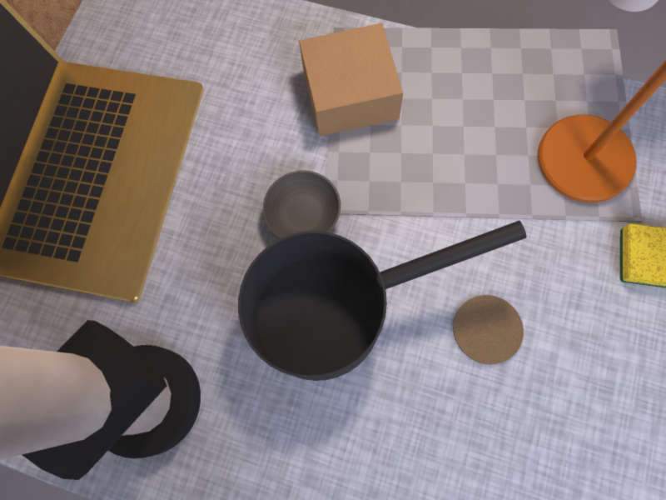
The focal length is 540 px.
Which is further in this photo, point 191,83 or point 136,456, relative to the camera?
point 191,83

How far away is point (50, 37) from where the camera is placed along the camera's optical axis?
2.693ft

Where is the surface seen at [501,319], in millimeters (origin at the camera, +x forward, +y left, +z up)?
(684, -215, -89)

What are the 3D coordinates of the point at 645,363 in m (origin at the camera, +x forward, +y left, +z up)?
(0.665, -0.388, -0.141)

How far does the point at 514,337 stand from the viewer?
0.677m

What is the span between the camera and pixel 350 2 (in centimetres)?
171.0

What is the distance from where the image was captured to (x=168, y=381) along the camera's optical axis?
0.649 m

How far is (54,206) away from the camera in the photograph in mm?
746

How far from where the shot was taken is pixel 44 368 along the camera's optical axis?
37.9 cm

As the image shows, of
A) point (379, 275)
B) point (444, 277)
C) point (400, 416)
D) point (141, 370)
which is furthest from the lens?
point (444, 277)

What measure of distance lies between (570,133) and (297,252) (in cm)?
41.2

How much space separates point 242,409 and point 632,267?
521 mm

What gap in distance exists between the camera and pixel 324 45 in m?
0.738

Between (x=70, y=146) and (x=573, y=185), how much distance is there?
2.319ft

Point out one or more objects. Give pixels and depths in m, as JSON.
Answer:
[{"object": "bowl", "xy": [301, 203], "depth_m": 0.739}, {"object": "laptop", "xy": [84, 165], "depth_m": 0.763}, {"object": "pot", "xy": [332, 297], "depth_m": 0.701}, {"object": "box", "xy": [351, 79], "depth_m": 0.720}]

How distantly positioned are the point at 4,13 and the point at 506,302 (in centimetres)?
75.6

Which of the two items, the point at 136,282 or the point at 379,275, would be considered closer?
the point at 379,275

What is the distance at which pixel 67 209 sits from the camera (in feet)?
2.441
